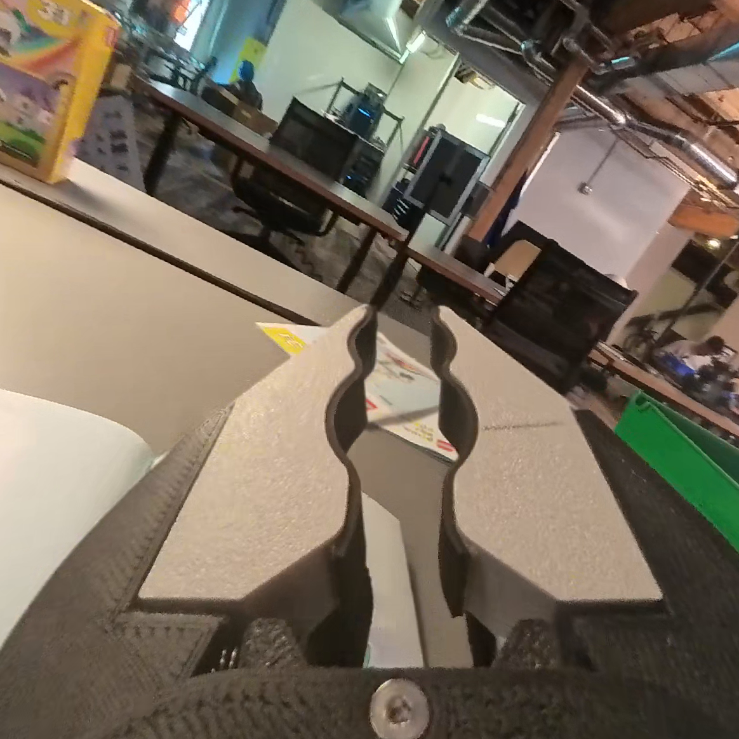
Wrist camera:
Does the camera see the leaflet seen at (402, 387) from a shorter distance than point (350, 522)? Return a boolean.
False

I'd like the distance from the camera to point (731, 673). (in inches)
2.2 inches.

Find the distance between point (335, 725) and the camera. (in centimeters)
5.0 centimeters.

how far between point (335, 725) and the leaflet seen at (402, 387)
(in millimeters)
380 millimeters.

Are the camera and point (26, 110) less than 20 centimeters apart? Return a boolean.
False

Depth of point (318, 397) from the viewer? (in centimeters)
10.0 centimeters.

